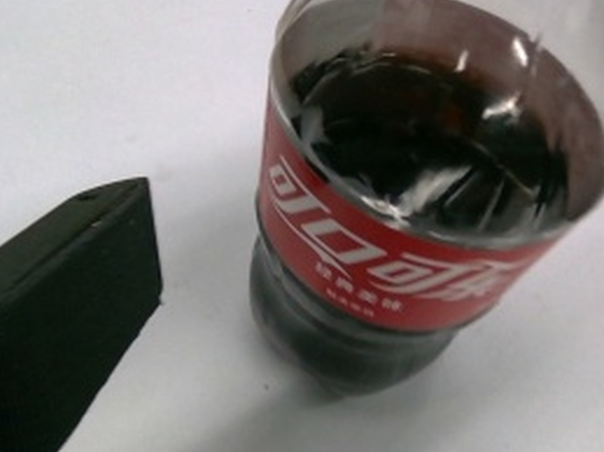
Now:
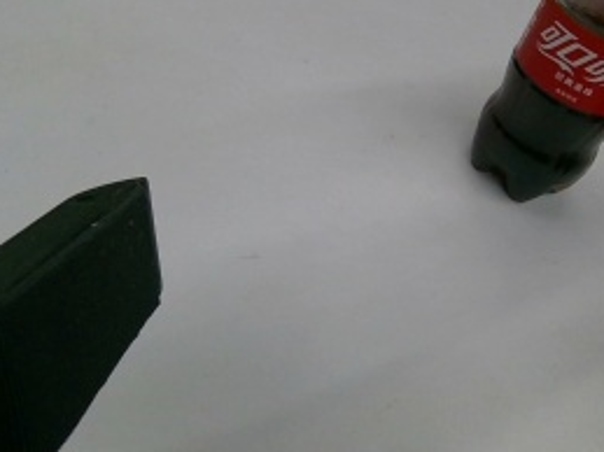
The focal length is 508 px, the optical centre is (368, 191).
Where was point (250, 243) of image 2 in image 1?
out of view
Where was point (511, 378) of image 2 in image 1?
out of view
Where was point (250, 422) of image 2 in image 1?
out of view
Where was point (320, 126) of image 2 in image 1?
out of view
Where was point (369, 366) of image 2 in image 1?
out of view
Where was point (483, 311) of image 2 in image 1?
out of view
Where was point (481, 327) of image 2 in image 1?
out of view
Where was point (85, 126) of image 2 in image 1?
out of view
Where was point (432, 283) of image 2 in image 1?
out of view
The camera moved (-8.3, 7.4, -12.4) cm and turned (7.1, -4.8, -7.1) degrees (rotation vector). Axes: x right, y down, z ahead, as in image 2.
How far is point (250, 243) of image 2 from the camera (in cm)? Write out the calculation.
Same point in image 1: out of view, so can't triangulate
Estimated depth ≈ 21.1 cm
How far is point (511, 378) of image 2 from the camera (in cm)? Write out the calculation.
Same point in image 1: out of view, so can't triangulate
Estimated depth ≈ 20.1 cm
